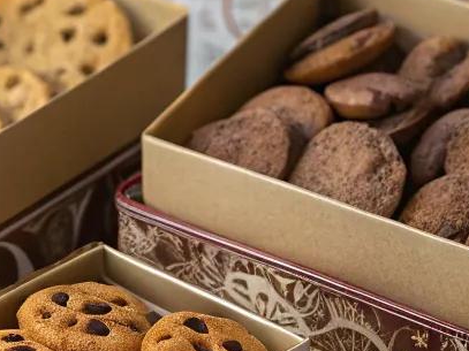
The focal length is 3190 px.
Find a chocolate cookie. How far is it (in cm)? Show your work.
Position in the image: (87, 321)
Endpoints: (20, 310), (145, 332)
Size in the image = sqrt((145 - 20)^2 + (332 - 310)^2) = 127 px
Real size: about 5.1 cm
Depth = focal length * real size / size in the image = 3190 * 5.1 / 127 = 128.1 cm
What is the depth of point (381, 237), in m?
1.313
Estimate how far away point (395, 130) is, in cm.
137.8
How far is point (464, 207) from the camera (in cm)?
132.9
